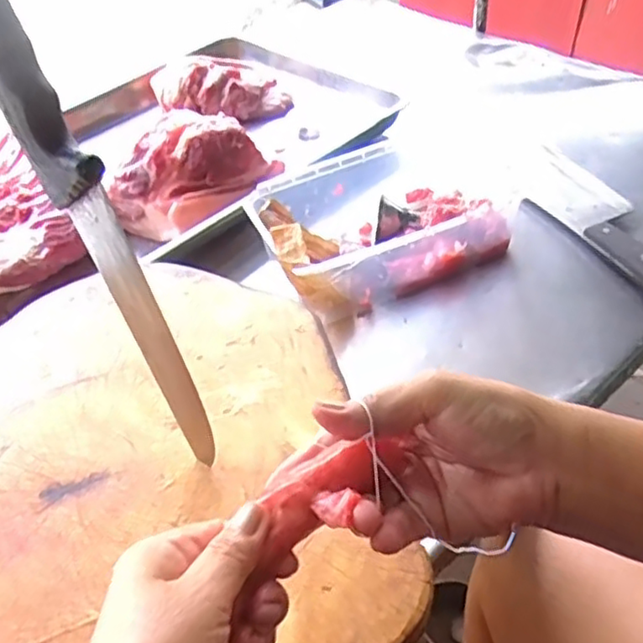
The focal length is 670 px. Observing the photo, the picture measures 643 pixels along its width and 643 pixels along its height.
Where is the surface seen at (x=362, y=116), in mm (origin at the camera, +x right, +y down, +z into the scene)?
(52, -263, 852)

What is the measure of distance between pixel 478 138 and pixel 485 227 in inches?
17.47

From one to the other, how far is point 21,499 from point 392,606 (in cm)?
23.9

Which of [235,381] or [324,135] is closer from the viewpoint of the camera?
[235,381]

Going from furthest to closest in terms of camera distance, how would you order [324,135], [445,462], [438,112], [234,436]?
1. [438,112]
2. [324,135]
3. [234,436]
4. [445,462]

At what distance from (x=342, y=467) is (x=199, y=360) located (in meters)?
0.212

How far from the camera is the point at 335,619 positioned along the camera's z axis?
34.7cm

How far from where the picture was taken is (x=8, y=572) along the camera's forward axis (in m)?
0.383

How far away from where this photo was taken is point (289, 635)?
0.342 meters

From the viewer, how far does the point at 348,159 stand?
2.285ft

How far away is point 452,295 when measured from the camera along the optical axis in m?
0.647

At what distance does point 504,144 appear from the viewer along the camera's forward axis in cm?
101.4

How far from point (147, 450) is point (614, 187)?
57.9cm

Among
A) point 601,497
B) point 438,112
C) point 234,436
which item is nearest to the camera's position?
point 601,497

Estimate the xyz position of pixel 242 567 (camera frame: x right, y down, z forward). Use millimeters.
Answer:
(-32, 100, 272)

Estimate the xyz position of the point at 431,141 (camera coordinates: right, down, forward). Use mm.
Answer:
(176, -290, 1072)

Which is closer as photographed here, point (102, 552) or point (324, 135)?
point (102, 552)

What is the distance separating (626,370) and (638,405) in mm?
949

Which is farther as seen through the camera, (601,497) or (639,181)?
(639,181)

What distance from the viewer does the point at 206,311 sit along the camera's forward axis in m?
0.527

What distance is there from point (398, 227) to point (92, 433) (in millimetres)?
364

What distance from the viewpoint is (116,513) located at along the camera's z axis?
0.406 metres

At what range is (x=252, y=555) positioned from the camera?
278mm
